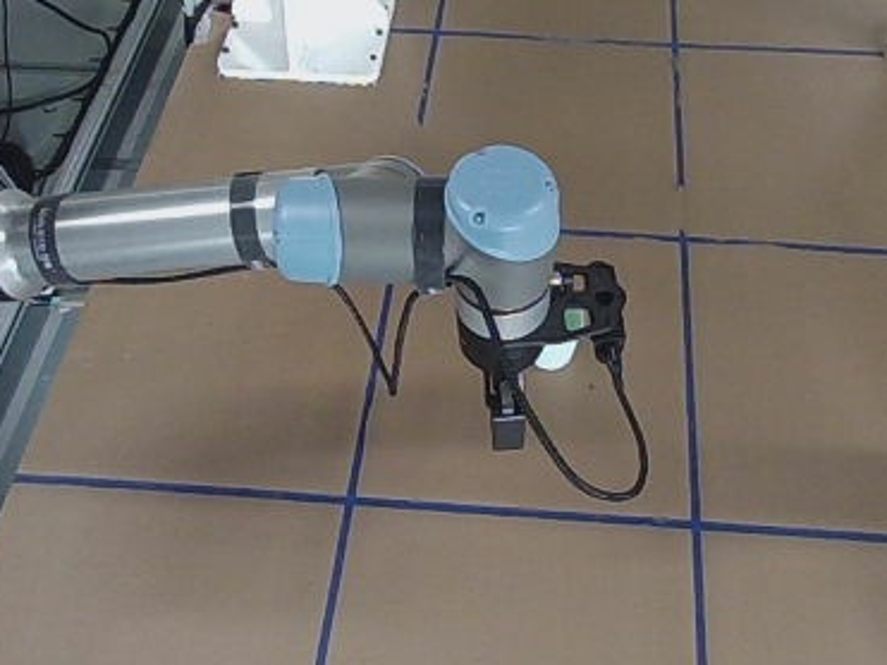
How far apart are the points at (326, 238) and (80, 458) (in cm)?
66.4
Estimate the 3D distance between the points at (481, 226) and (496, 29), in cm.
99.5
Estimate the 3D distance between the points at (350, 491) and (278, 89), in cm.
68.2
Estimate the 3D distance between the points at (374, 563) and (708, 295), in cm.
54.7
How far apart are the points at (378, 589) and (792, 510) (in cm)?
47.7
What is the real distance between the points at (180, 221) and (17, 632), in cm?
55.1
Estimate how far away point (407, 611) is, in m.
0.956
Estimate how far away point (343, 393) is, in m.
1.104
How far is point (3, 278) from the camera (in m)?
0.715
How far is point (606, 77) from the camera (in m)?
1.423
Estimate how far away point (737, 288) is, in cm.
119.5
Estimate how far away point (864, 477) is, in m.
1.042
